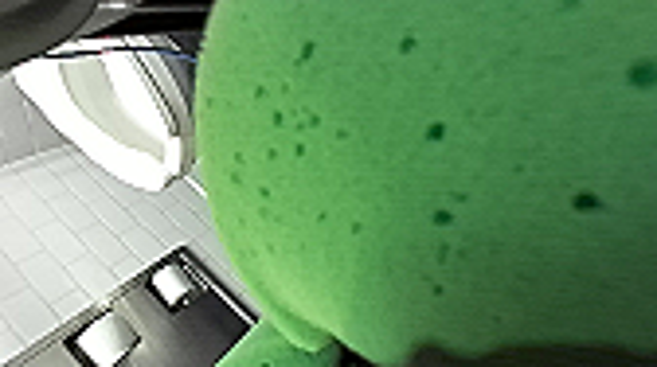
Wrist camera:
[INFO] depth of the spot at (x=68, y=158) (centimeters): 118.2
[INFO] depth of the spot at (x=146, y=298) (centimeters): 99.1
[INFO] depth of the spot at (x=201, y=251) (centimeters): 110.4
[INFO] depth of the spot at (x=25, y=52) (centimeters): 11.8
